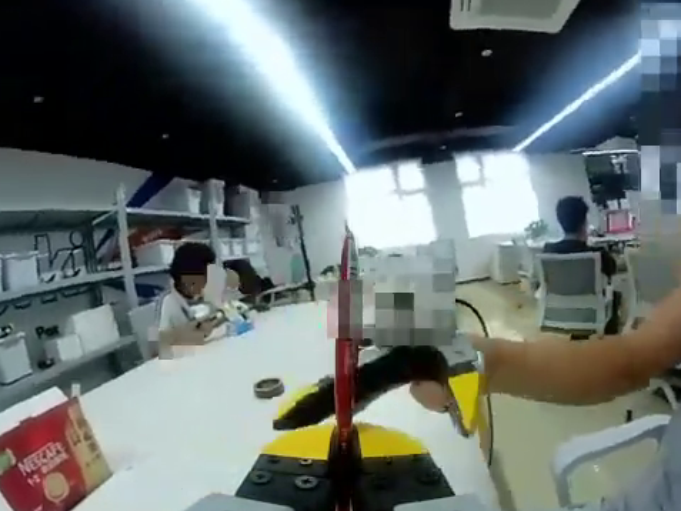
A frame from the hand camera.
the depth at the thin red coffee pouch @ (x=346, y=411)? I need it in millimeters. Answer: Somewhere near 102 mm.
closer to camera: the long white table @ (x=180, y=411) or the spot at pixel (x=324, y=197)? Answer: The nearer one is the long white table @ (x=180, y=411).
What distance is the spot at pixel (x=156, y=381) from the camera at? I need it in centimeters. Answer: It's about 83.1 cm away.
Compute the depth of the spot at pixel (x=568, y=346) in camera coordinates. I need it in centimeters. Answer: Around 27.6 cm.
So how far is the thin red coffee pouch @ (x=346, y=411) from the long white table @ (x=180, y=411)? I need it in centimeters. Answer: It's about 72.6 cm.
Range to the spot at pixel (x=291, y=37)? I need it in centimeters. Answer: That's 190.9 cm.
